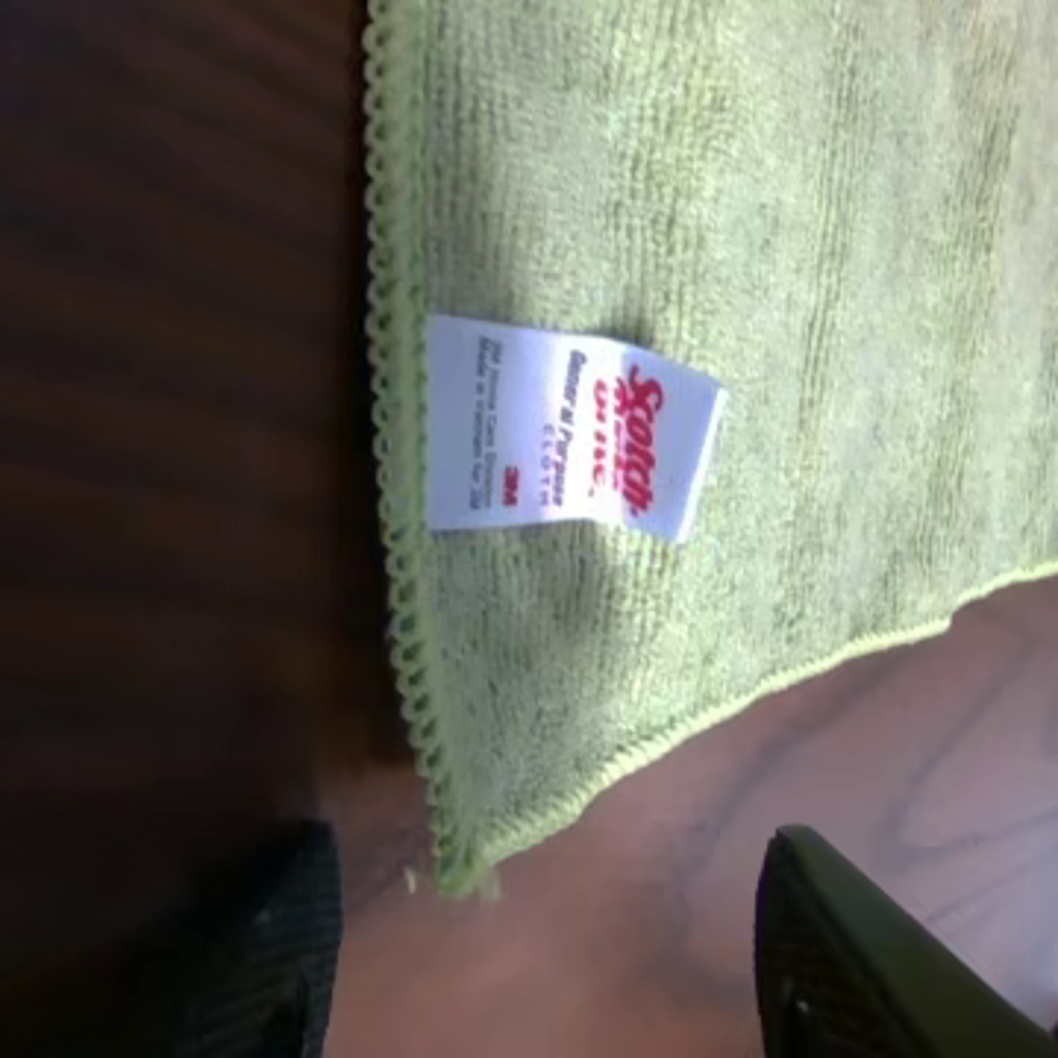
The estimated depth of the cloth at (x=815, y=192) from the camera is 143 mm.
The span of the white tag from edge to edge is 21 mm.
